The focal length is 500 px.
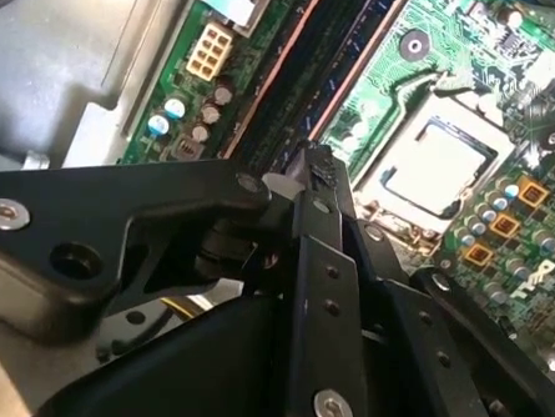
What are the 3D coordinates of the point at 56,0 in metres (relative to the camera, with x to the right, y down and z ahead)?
(-0.088, -0.083, 0.197)

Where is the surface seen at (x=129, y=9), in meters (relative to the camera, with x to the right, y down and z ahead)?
(-0.059, -0.080, 0.198)

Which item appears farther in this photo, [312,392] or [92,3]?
[92,3]

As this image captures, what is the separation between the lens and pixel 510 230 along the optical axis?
22.1 centimetres

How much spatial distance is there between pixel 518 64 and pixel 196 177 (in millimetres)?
150

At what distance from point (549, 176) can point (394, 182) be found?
0.07 metres

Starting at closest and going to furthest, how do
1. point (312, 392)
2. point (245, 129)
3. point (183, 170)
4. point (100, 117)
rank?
point (312, 392), point (183, 170), point (245, 129), point (100, 117)

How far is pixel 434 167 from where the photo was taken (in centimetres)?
20.7

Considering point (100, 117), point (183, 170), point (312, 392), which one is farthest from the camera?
point (100, 117)

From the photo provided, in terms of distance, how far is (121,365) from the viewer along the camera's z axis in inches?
2.56

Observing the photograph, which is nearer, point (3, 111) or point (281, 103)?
point (281, 103)

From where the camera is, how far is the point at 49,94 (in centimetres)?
21.5

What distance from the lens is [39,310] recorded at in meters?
0.07

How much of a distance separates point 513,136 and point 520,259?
6.6 centimetres

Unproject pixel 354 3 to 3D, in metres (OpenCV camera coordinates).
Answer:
(0.028, -0.074, 0.175)

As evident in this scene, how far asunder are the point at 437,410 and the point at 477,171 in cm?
15.8

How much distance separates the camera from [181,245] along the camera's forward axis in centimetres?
10.5

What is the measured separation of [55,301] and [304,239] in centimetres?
5.0

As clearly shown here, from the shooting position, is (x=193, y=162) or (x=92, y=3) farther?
(x=92, y=3)

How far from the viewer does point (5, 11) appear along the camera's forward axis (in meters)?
0.20

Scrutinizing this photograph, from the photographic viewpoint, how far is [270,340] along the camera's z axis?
8.0cm

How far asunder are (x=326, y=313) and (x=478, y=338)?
40mm

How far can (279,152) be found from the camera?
20.0cm
